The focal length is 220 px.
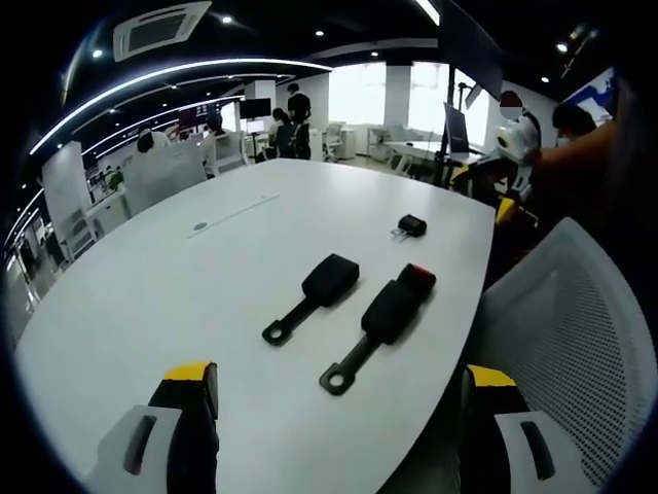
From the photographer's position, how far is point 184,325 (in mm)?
249

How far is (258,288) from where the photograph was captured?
313 millimetres

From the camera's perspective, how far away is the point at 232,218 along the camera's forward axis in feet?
1.670

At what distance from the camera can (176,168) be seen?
2.653ft

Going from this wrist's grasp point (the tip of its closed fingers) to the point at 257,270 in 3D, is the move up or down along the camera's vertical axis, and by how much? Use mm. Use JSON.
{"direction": "up", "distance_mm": 48}

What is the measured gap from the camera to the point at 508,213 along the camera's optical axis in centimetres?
27.7

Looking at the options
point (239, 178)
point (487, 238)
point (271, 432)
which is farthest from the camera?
point (239, 178)

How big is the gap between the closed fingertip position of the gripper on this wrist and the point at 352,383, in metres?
0.109

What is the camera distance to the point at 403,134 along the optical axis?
9.712 feet

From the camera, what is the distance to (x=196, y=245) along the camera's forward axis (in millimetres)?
416

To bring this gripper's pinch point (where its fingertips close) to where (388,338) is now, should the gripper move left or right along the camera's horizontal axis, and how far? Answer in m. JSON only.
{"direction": "right", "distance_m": 0.049}

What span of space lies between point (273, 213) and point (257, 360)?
0.387 meters

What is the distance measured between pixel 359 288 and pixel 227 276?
0.219 metres

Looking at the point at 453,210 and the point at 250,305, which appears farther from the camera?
the point at 453,210

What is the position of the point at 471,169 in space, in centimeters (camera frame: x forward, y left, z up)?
(34.3, -25.9, 18.5)

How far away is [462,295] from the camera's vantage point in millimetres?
297

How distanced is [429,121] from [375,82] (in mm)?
1455

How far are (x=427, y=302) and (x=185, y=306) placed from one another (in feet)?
1.213

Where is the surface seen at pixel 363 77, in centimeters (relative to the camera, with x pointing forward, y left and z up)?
(341.7, -51.4, 401.2)

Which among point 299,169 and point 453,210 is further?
point 299,169

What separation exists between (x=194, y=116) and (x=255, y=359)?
12.769 feet

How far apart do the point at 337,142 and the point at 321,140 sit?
1.912ft

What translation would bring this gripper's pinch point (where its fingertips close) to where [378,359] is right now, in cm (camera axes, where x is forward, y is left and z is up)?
(10.9, -4.0, -4.9)

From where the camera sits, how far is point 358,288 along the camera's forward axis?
0.314 metres

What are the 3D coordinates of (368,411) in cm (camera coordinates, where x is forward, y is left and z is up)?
(17.8, -2.9, -14.5)

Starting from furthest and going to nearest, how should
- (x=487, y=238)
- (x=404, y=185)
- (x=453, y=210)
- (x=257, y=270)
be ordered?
(x=404, y=185)
(x=453, y=210)
(x=487, y=238)
(x=257, y=270)

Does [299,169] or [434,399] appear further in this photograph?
[299,169]
